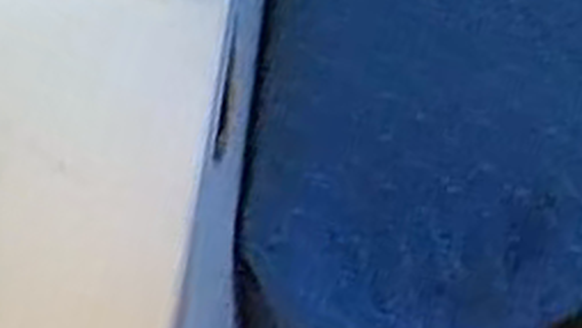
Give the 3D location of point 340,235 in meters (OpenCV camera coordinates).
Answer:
(0.043, 0.062, 1.157)

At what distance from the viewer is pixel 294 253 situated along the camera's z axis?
1.162 metres

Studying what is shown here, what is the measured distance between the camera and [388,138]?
1.168m

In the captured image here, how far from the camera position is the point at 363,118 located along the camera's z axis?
1.181 metres

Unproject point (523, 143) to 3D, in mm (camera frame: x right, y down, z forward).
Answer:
(203, -18, 1166)

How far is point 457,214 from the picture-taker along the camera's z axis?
115.9 centimetres

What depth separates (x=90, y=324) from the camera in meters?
0.682

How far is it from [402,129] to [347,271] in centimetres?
13.6

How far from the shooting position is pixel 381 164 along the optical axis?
1.159 metres

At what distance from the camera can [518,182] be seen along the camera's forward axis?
3.798 feet

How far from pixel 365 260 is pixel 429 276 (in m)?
0.059

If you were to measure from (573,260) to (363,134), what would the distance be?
0.213 meters

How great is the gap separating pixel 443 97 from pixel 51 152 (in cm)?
49.9

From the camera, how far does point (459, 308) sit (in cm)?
118.7

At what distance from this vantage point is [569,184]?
1.159 metres

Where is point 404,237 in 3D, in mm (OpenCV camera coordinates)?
(99, 64, 1160)

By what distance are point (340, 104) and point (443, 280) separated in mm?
189

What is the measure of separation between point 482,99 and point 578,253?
0.522ft
